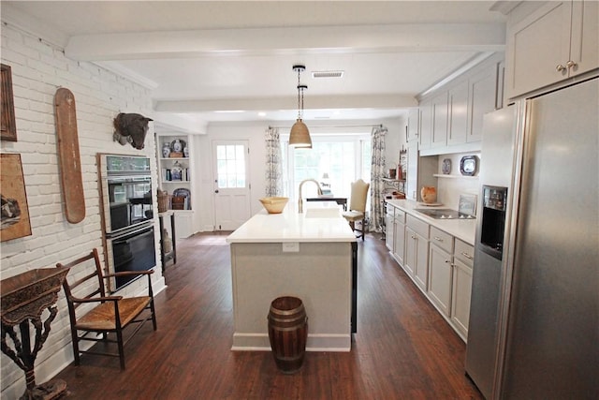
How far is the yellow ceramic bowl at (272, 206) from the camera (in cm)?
335.5
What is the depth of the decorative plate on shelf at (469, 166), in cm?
333.4
